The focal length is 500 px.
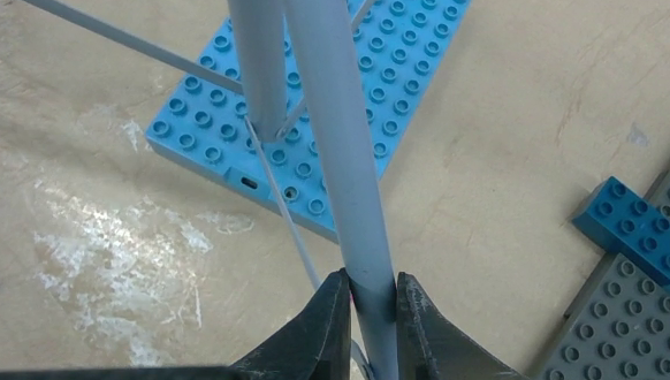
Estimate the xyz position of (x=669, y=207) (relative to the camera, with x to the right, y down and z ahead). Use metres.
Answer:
(0.206, 0.010, 0.289)

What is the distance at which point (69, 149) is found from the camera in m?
0.299

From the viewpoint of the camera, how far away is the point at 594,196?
0.287 metres

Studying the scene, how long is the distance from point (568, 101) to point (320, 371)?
0.320 metres

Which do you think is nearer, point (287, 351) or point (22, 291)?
point (287, 351)

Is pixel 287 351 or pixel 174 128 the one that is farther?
pixel 174 128

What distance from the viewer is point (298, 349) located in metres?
0.088

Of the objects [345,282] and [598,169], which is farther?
[598,169]

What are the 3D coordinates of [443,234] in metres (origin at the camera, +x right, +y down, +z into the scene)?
(0.066, 0.027, 0.297)

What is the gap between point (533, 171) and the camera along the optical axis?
31.6 centimetres

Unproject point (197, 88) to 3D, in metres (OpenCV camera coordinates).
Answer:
(-0.077, -0.057, 0.294)

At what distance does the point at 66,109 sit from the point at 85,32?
0.174 ft

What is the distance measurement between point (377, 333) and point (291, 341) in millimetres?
58

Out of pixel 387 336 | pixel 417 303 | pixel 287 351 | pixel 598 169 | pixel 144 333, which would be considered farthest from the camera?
pixel 598 169

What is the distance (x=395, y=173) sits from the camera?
1.014 feet

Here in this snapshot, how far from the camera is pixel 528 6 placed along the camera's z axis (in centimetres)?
36.3

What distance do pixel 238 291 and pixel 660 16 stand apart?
0.370 m

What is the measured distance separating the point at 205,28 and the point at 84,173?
117 mm

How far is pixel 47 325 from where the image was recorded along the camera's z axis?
0.870 feet

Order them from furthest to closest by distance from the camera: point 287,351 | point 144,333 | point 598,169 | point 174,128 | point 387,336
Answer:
point 598,169
point 174,128
point 144,333
point 387,336
point 287,351

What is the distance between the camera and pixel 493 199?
30.7cm

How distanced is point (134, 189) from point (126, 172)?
1.2 cm

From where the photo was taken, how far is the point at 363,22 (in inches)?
12.70
